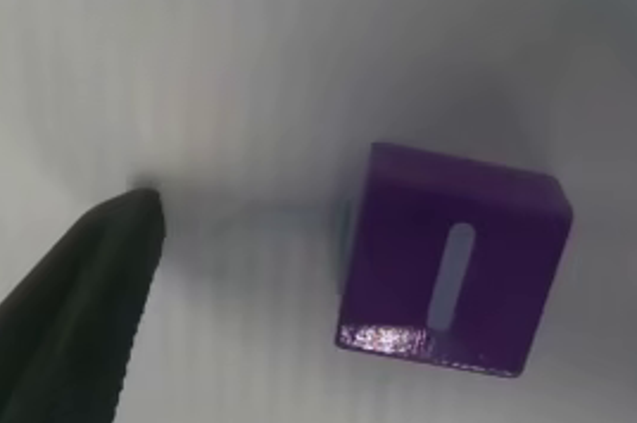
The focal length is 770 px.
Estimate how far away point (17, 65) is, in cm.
11.4
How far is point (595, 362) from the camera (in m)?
0.13
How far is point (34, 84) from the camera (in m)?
0.12
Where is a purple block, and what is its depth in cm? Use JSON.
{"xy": [464, 224], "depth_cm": 10.6}
